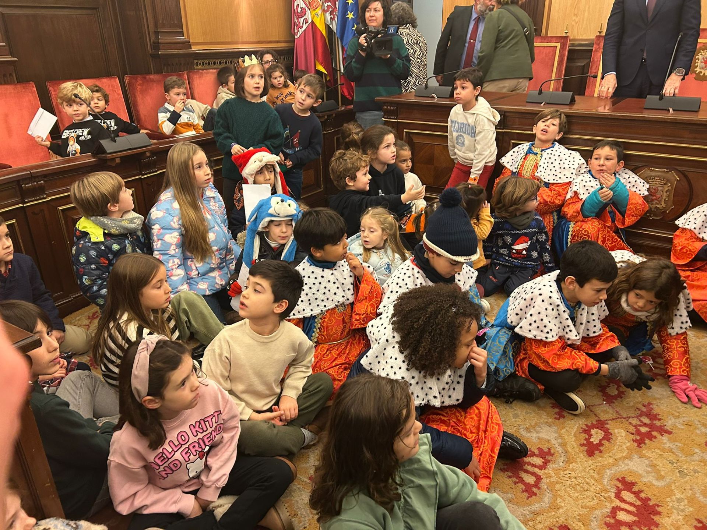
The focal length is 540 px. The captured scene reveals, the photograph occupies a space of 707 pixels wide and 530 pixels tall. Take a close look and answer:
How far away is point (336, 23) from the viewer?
559cm

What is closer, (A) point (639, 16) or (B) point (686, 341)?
(B) point (686, 341)

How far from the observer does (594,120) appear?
3404 millimetres

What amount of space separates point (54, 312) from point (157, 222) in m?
0.61

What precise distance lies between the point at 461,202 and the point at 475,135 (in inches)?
51.3

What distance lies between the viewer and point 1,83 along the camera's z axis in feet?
12.1

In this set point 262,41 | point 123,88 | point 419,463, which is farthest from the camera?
point 262,41

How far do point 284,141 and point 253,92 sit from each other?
0.37m

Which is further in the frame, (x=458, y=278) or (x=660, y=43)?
(x=660, y=43)

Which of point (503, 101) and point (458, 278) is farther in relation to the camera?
point (503, 101)

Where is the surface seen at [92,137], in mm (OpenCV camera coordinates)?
(-1660, -811, 3453)

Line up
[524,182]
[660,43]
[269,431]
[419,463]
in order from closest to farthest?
[419,463] → [269,431] → [524,182] → [660,43]

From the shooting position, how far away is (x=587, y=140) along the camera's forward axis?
136 inches

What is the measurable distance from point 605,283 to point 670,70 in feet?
8.03

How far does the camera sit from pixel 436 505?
137 cm

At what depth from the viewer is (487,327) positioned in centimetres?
233

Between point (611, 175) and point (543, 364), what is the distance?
1511mm

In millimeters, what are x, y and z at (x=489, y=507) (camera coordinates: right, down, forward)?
(339, 607, 1354)

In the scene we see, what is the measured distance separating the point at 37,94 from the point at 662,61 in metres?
4.43

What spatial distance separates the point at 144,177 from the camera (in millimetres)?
3246

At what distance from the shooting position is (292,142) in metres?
3.66

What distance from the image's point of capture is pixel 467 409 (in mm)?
1865

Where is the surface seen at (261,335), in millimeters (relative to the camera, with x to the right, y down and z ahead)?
(-313, 238, 1841)
